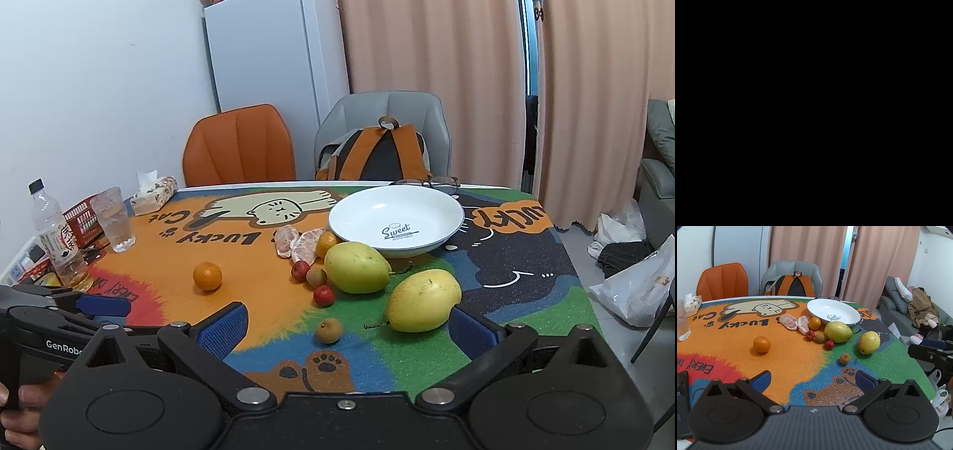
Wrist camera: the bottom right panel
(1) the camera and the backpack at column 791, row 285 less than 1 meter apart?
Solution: Yes.
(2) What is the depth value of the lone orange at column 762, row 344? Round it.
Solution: That's 0.28 meters.
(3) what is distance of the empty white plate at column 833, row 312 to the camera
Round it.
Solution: It's 0.51 meters away.
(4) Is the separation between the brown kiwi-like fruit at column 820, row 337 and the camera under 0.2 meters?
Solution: No.
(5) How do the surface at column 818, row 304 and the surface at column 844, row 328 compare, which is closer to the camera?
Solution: That would be the surface at column 844, row 328.
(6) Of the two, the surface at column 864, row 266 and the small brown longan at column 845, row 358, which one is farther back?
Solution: That's the surface at column 864, row 266.
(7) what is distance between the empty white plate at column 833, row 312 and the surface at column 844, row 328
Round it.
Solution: I get 0.19 meters.
